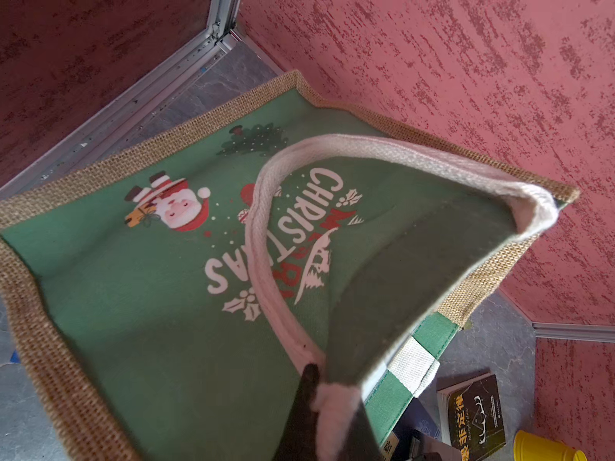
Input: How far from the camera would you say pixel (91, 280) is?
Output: roughly 6.8 inches
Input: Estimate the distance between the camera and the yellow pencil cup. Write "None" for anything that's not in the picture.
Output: roughly 22.7 inches
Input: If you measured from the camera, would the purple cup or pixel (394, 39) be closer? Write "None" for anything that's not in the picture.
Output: None
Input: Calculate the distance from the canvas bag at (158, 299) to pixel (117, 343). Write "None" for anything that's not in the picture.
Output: roughly 1.0 inches
